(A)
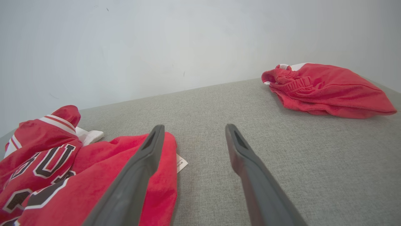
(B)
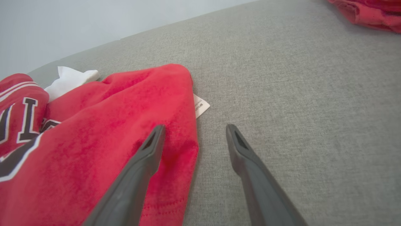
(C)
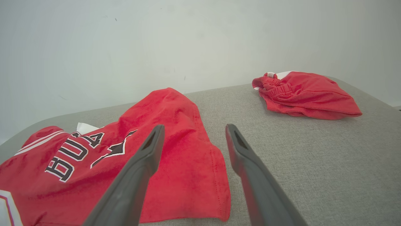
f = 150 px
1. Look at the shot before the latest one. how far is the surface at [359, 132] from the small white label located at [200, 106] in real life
approximately 116 mm
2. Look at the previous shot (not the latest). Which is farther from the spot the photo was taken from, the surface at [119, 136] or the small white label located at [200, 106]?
the small white label located at [200, 106]
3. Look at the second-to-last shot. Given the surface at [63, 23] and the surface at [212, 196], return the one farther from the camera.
the surface at [63, 23]
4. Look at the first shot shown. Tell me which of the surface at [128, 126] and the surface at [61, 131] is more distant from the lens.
the surface at [128, 126]
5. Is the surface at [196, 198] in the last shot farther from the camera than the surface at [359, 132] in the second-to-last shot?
yep
